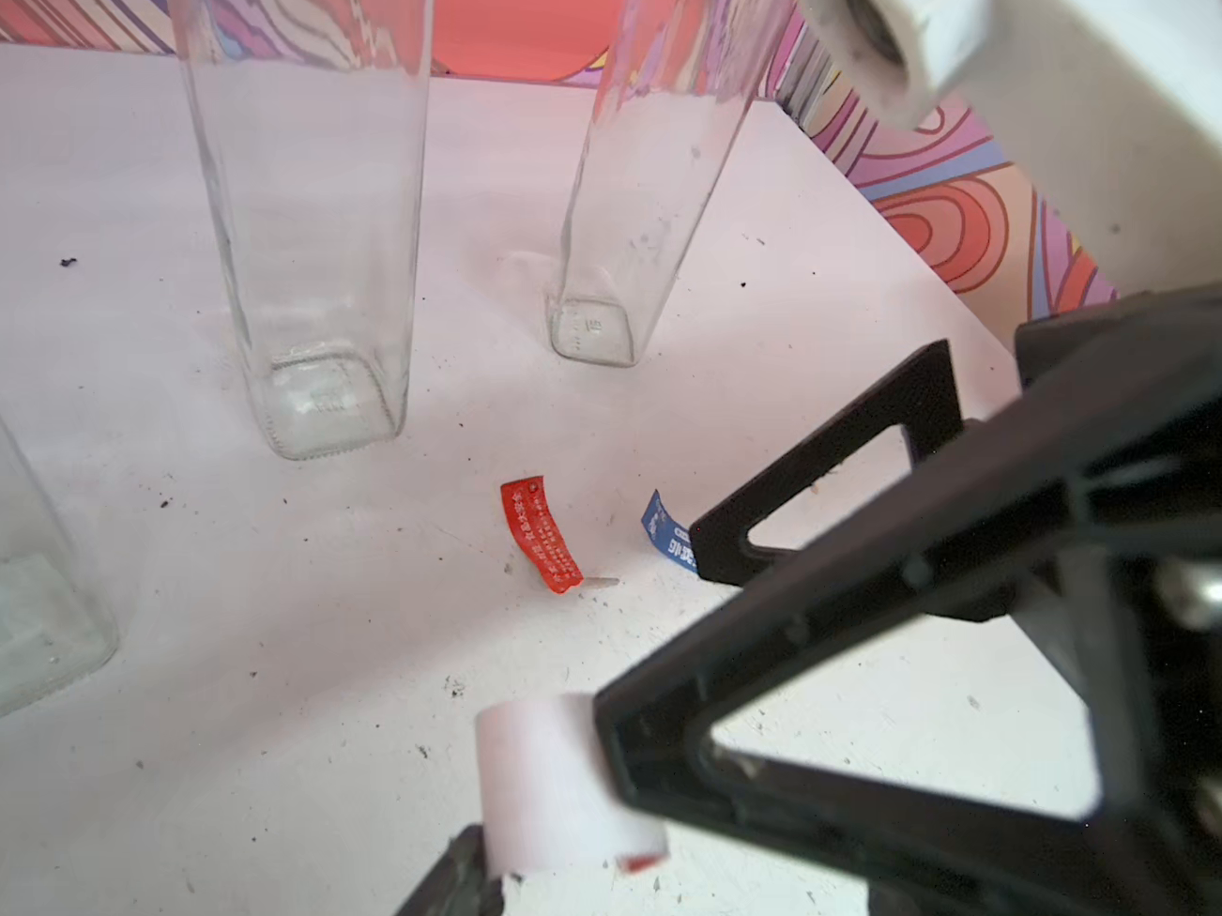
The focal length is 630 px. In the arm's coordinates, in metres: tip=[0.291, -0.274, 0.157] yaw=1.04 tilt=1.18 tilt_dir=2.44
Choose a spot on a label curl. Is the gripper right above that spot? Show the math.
Label curl: pixel (564, 787)
Spot straight below the gripper: (674, 859)
Gap right in the picture ≈ -0.020 m
Gap up in the picture ≈ 0.006 m
Picture right, in the arm's axes = (cos(yaw), sin(yaw)) = (cos(1.04), sin(1.04)) = (0.506, 0.862)
Picture up, in the arm's axes = (-sin(yaw), cos(yaw)) = (-0.862, 0.506)
Move = gap right × picture right + gap up × picture up = -0.020 × (0.506, 0.862) + 0.006 × (-0.862, 0.506) = (-0.015, -0.014) m
New position = tip + move = (0.291, -0.274) + (-0.015, -0.014) = (0.276, -0.288) m
Distance to move = √((-0.015)² + (-0.014)²) = 0.021 m
Lined up (within 0.02 m)? 0.021 ≥ 0.02, so no
